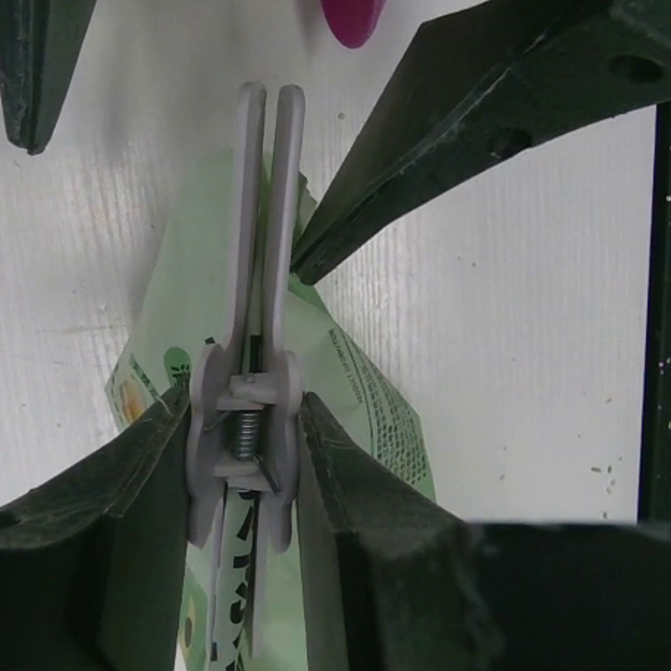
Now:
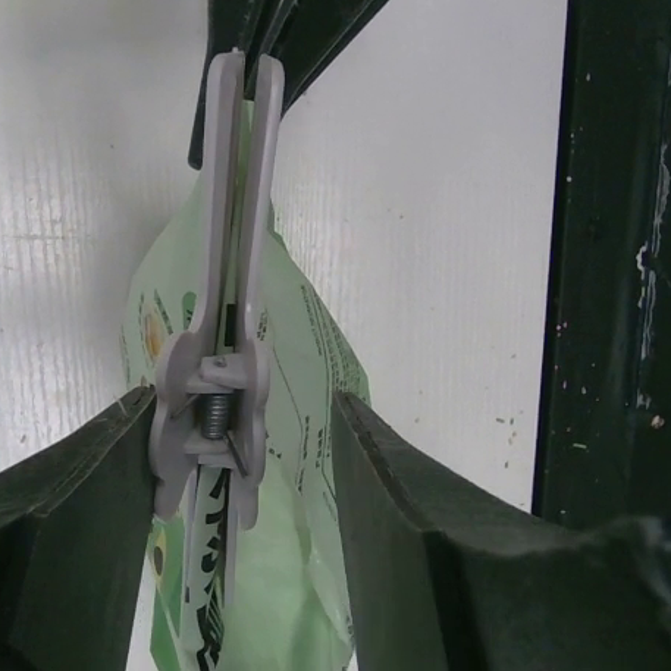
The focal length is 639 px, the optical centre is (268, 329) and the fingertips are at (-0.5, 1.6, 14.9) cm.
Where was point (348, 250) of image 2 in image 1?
[416, 306]
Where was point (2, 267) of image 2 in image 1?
[52, 363]
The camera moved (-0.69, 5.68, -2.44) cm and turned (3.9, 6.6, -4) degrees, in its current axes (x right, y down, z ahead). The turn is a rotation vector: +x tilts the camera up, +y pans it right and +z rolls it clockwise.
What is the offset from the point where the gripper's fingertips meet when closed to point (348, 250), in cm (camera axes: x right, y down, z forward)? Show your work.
Match in image 1: (416, 306)
Lens distortion: small
With the camera's turn undone = (416, 306) rotated by (-3.9, -6.6, 4) degrees = (340, 357)
Shift in y = 357 - 250 = 107 px
Pixels from centre = 357 - 329 = 28 px
Depth = (focal length * move down - pixels from centre * move ahead) / shift = (639 * 5.68 - 28 * (-2.44)) / 107 = (3629.52 - (-68.32)) / 107 = 3697.84 / 107 = 34.6 cm
Right of the camera = (x - centre x) * depth / focal length = (348 - 268) * 34.6 / 639 = 4.3 cm
Down from the camera = (y - centre y) * depth / focal length = (250 - 329) * 34.6 / 639 = -4.3 cm
Offset = (right, down, depth) - fingertips = (4.3, -4.3, 34.6) - (-0.5, 1.6, 14.9) = (4.8, -5.9, 19.7) cm
Would closing now pinch that exact spot? no
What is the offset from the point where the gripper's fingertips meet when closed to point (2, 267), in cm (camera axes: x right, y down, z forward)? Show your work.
Match in image 1: (52, 363)
Lens distortion: small
With the camera's turn undone = (52, 363) rotated by (-3.9, -6.6, 4) degrees = (-39, 391)
Shift in y = 391 - 267 = 124 px
Pixels from centre = 391 - 329 = 62 px
Depth = (focal length * move down - pixels from centre * move ahead) / shift = (639 * 5.68 - 62 * (-2.44)) / 124 = (3629.52 - (-151.28)) / 124 = 3780.8 / 124 = 30.5 cm
Right of the camera = (x - centre x) * depth / focal length = (2 - 268) * 30.5 / 639 = -12.7 cm
Down from the camera = (y - centre y) * depth / focal length = (267 - 329) * 30.5 / 639 = -3.0 cm
Offset = (right, down, depth) - fingertips = (-12.7, -3.0, 30.5) - (-0.5, 1.6, 14.9) = (-12.2, -4.6, 15.6) cm
Would closing now pinch that exact spot? no
